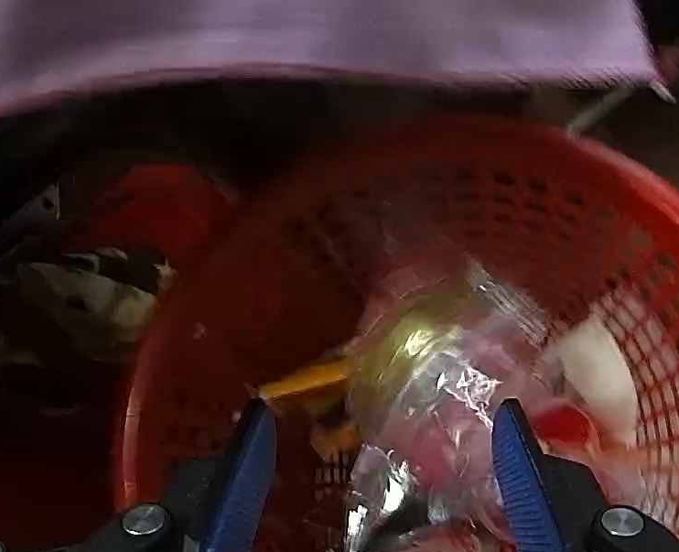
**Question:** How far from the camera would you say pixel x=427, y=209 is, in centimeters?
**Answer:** Its depth is about 20.9 centimeters.

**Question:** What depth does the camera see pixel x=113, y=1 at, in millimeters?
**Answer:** Around 70 millimeters.

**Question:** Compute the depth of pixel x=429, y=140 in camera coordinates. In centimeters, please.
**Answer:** Pixel x=429, y=140 sits about 18.4 centimeters away.

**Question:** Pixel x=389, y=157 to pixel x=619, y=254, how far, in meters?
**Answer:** Approximately 0.087 meters.

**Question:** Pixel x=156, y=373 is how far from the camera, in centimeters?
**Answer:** Estimated at 18.2 centimeters.

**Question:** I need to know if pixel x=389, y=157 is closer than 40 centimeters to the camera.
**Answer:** yes

